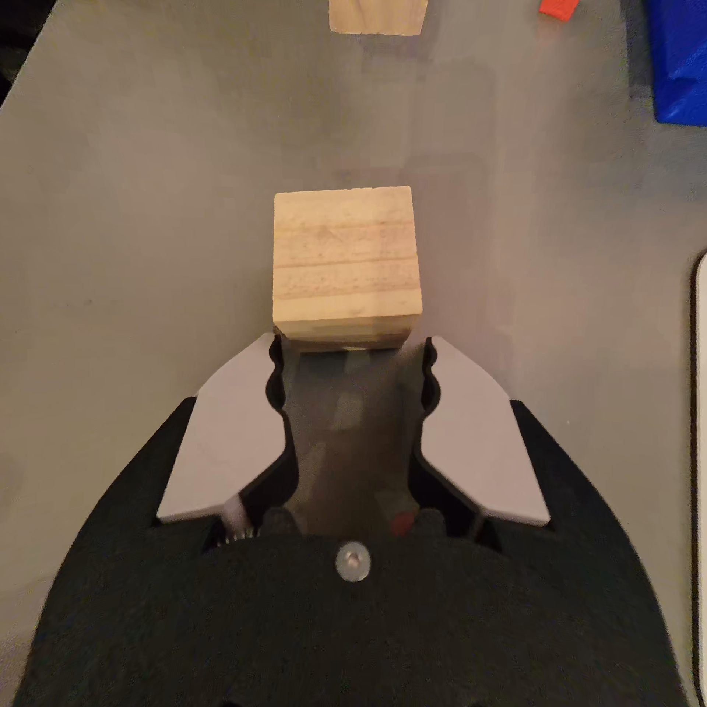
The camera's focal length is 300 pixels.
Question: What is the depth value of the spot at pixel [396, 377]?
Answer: 14.5 cm.

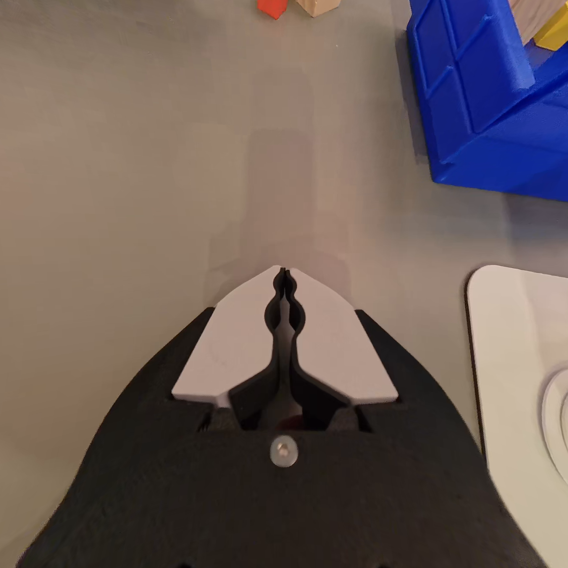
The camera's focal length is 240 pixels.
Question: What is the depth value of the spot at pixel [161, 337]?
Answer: 13.2 cm.

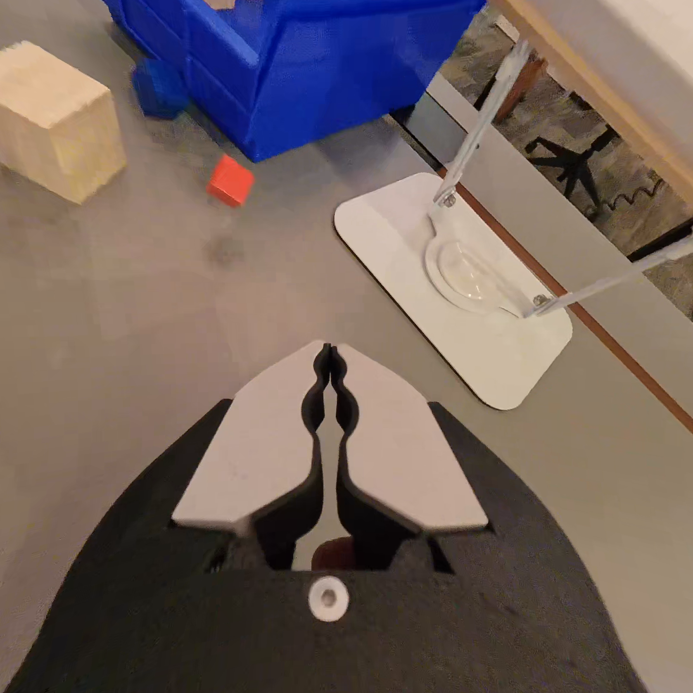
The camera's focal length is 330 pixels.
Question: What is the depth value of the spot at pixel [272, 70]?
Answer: 22.1 cm.

